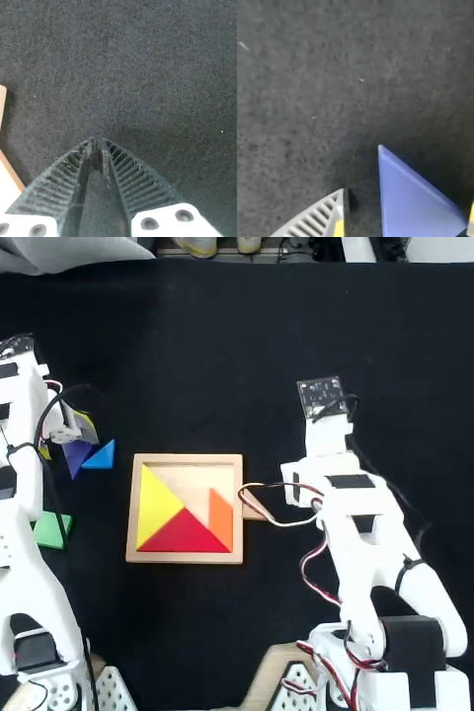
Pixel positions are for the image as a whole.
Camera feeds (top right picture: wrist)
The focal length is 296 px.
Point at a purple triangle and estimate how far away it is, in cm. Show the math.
Location: (412, 225)
Opposite edges: (381, 217), (461, 213)
Apparent size = √((461 - 381)² + (217 - 213)²) = 80 px
Real size ≈ 3.1 cm
Depth = focal length · real size / apparent size = 296 · 3.1 / 80 = 11.5 cm
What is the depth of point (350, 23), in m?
0.089
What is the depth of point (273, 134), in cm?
10.2
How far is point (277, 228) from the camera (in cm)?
11.8
